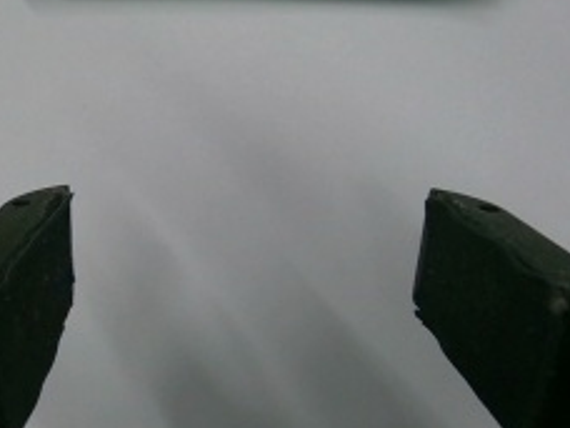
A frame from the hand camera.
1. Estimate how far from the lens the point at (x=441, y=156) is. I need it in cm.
about 15.9 centimeters
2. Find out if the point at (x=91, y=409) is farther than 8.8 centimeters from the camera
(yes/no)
yes
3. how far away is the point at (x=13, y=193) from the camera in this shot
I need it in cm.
about 14.6 centimeters
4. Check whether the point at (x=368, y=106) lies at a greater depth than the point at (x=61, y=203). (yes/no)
yes
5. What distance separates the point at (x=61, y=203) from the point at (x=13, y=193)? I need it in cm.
about 7.2 centimeters
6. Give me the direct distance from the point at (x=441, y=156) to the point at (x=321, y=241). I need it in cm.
about 4.3 centimeters
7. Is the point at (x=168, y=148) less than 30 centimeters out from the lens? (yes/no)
yes
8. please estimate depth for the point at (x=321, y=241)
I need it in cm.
about 14.5 centimeters
